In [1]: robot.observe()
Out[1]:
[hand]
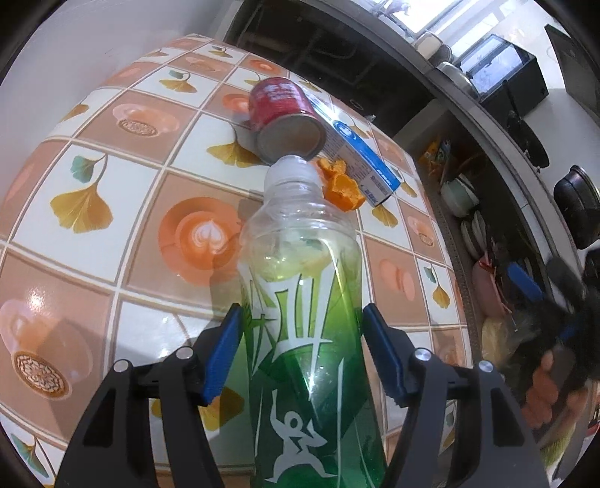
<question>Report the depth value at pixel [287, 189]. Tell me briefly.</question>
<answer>Approximately 126 mm.</answer>
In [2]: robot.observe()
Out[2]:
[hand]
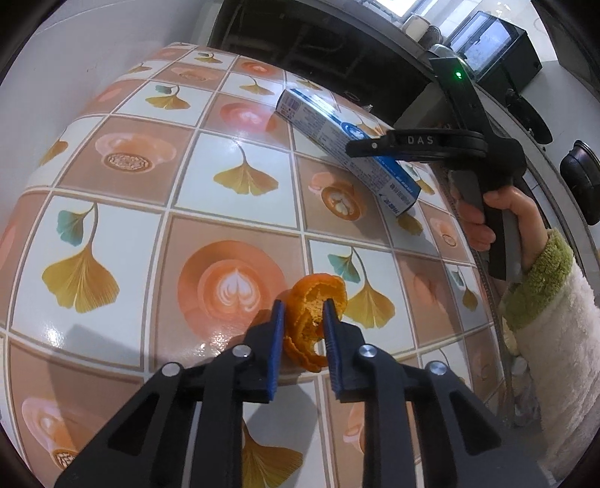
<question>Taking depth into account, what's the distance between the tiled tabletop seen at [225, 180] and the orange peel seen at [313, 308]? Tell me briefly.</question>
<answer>Around 115 mm.</answer>
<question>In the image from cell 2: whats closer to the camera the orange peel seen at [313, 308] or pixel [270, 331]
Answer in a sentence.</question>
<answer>The closer one is pixel [270, 331].</answer>
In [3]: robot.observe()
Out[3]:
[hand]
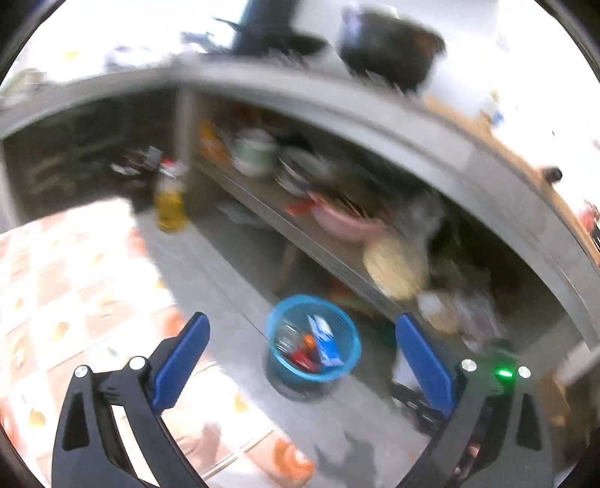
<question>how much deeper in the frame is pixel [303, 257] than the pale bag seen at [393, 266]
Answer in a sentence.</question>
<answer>Pixel [303, 257] sits 544 mm further back.</answer>
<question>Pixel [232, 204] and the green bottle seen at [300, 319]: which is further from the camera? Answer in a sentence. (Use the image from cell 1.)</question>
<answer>That's pixel [232, 204].</answer>
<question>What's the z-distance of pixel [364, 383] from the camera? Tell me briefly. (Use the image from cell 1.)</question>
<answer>Estimated at 88 mm.</answer>
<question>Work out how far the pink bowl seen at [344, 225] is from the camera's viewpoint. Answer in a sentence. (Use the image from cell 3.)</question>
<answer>The depth is 588 mm.</answer>
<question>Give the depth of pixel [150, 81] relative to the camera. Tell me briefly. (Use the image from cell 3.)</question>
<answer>Estimated at 640 mm.</answer>
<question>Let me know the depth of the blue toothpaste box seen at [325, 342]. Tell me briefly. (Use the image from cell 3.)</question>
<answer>About 577 mm.</answer>
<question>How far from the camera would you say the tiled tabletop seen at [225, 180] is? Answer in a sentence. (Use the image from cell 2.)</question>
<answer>The camera is 165 mm from the tiled tabletop seen at [225, 180].</answer>
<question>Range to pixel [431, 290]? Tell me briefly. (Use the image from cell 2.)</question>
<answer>Roughly 216 mm from the viewpoint.</answer>
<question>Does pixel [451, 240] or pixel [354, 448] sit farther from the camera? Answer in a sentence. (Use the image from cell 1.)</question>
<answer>I'd go with pixel [451, 240].</answer>
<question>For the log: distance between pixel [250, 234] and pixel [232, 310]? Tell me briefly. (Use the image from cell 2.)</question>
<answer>roughly 54 mm</answer>
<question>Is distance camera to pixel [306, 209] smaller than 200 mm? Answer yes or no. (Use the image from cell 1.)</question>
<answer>yes</answer>
